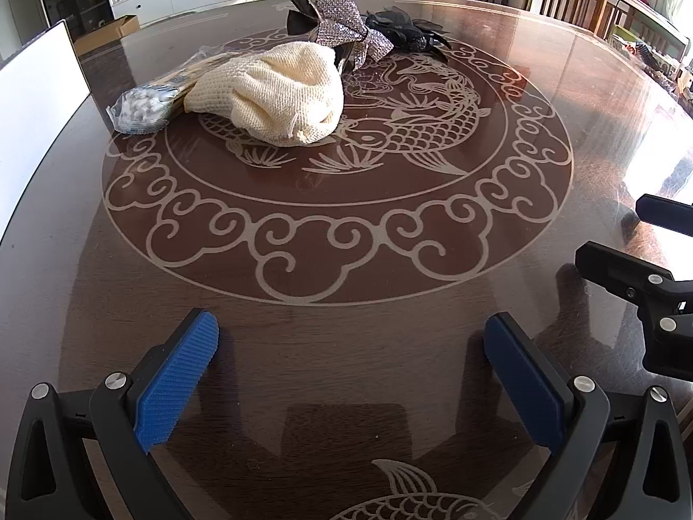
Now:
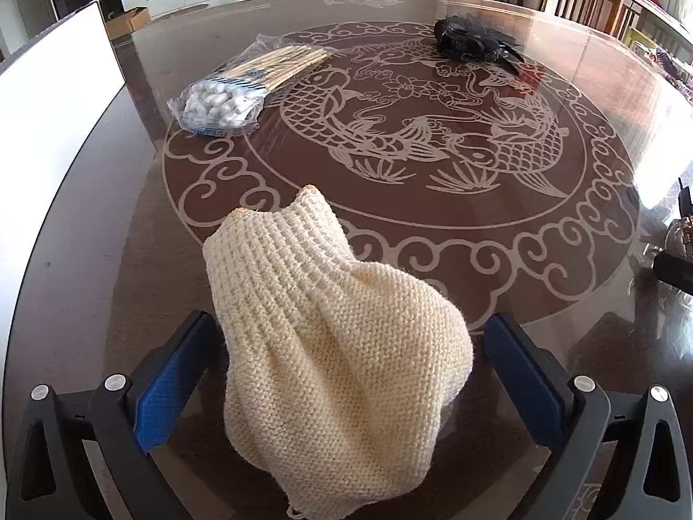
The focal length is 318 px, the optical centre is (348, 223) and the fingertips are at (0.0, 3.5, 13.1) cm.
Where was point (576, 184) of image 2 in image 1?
[482, 161]
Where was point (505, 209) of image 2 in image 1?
[382, 187]
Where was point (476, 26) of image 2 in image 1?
[404, 18]
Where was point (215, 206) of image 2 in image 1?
[129, 194]
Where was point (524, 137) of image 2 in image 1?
[429, 118]
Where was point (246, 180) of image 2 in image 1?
[156, 171]
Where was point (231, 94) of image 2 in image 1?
[150, 98]
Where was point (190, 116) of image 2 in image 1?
[122, 120]
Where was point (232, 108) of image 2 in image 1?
[148, 109]
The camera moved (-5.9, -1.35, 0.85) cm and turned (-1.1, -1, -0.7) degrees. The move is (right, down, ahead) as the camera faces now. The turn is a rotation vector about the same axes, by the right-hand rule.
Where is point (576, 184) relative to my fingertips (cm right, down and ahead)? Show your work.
In image 1: (482, 161)
Lens distortion: too large to triangulate
Depth: about 15.7 cm
Right of the camera: about 13.9 cm
Down from the camera: about -2.4 cm
Offset = (right, down, depth) - fingertips = (13.9, -2.4, 15.7) - (0.0, 3.5, 13.1) = (13.9, -5.9, 2.6) cm
Between the fingers? no
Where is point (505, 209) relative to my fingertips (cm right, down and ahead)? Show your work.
In image 1: (382, 187)
Lens distortion: too large to triangulate
Depth: about 14.4 cm
Right of the camera: about 7.8 cm
Down from the camera: about -0.7 cm
Offset = (right, down, depth) - fingertips = (7.8, -0.7, 14.4) - (0.0, 3.5, 13.1) = (7.8, -4.2, 1.3) cm
Between the fingers? no
